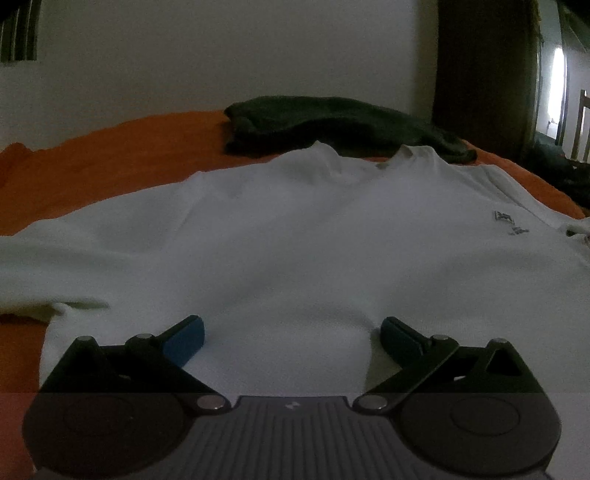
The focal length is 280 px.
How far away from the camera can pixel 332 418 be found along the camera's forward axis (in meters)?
0.054

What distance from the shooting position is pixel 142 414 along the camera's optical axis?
49mm

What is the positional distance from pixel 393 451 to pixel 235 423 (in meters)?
0.034

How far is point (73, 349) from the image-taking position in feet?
0.229

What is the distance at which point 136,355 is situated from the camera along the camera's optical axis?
0.259 feet

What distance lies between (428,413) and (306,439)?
1.12 inches

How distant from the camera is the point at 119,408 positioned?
0.050 metres

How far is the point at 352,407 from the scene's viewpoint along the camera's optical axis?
0.192 feet

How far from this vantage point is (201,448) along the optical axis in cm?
4.3

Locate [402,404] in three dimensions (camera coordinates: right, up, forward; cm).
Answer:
(2.6, -3.6, 5.6)

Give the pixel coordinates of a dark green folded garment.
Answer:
[332,122]

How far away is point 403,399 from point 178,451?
5.3 centimetres

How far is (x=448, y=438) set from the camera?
4.2 cm

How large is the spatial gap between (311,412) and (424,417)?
1.03 inches

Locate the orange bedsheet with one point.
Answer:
(110, 162)

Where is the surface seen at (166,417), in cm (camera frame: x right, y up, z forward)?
(-2.9, -3.7, 5.1)
